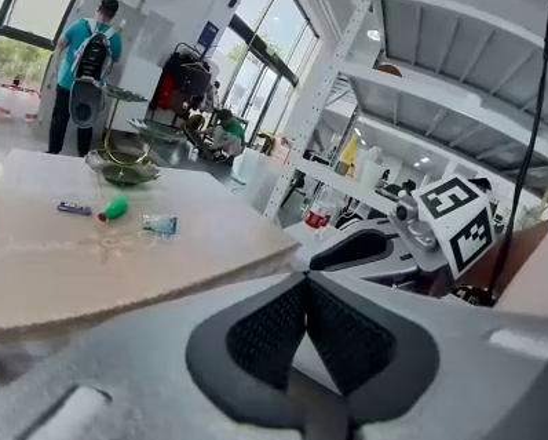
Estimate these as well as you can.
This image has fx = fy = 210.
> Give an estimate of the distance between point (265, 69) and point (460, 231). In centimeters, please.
589.9 centimeters
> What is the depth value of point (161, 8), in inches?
77.0 inches
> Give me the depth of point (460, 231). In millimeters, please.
143 millimeters
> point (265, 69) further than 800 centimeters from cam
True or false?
false
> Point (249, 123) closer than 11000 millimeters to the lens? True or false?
true
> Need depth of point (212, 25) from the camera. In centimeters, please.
267.1 centimeters
